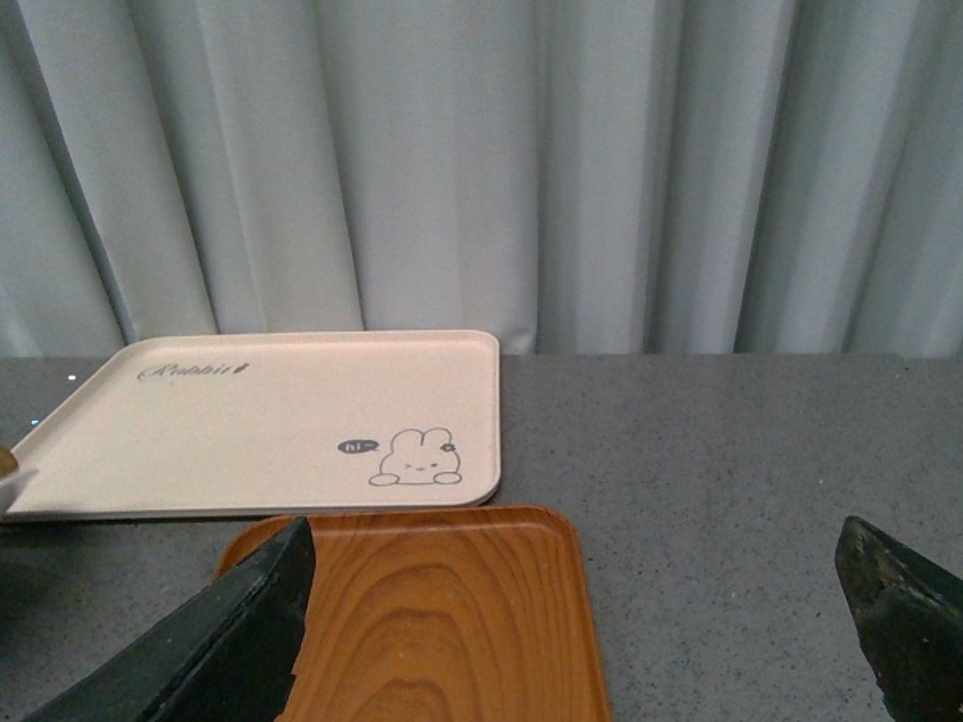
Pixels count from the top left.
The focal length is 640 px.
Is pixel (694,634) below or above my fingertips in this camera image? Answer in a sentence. Pixel (694,634) appears below the fingertips in the camera image.
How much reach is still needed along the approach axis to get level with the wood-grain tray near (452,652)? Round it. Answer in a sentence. The remaining forward travel before the fingers are even with the wood-grain tray near (452,652) is 15 centimetres.
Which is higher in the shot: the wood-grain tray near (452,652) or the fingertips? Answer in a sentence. The fingertips are higher in the shot.
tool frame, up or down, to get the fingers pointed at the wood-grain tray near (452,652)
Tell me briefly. Move the gripper down.
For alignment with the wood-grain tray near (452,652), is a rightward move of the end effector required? no
